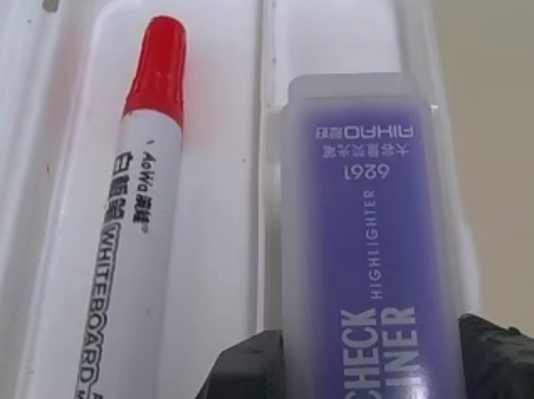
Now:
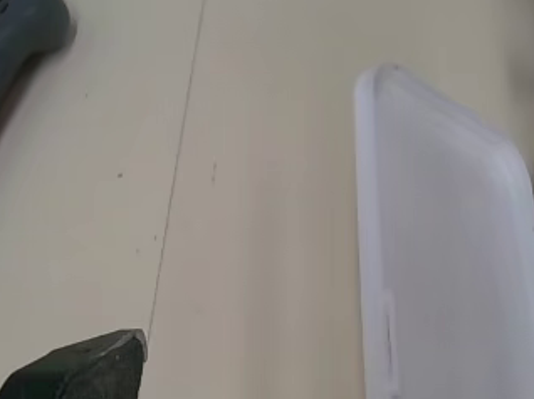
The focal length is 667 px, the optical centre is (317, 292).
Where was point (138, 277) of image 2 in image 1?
out of view
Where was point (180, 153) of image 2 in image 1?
out of view
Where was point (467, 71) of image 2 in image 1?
out of view
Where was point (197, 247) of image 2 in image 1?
out of view
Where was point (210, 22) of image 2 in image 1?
out of view
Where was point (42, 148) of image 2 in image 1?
out of view
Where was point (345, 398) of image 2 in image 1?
out of view
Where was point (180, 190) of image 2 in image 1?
out of view
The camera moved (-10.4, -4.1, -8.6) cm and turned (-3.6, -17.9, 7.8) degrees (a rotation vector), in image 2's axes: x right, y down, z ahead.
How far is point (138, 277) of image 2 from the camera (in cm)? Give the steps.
Match in image 1: out of view, so can't triangulate
Estimated depth ≈ 33.3 cm
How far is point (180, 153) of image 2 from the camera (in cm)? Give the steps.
Match in image 1: out of view, so can't triangulate
Estimated depth ≈ 35.6 cm
